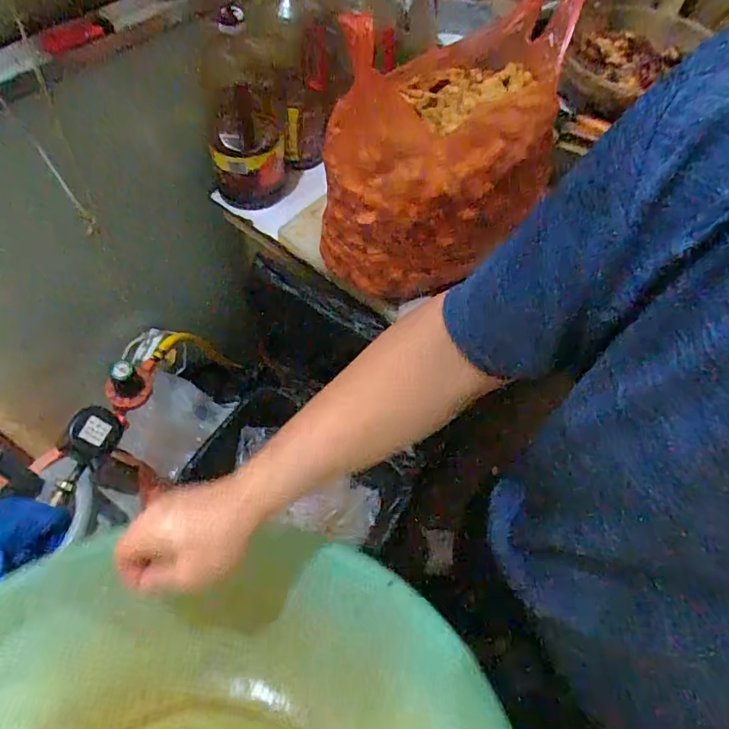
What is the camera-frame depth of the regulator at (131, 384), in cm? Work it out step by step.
Edges: (122, 360), (122, 416)
Physical size parallel to the image plane ≈ 8.4 cm
Apparent size = 416 − 360 = 56 px
Focal length ≈ 520 px
Depth = focal length × physical size ÷ apparent size = 520 × 8.4 ÷ 56 = 78.0 cm
